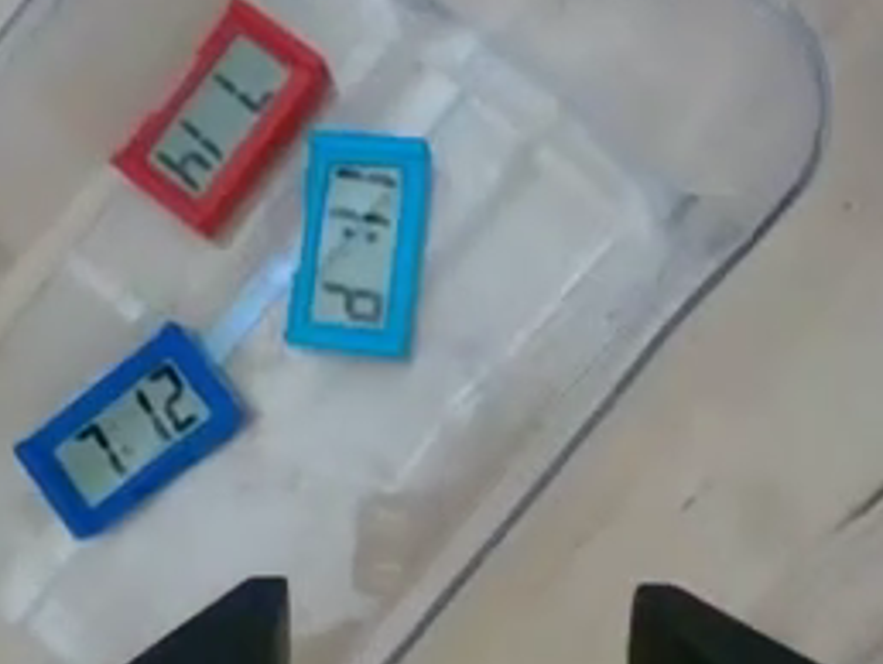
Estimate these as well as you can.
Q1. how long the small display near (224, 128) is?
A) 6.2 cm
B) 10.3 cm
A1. A)

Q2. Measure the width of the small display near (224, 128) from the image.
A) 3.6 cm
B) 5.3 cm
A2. A)

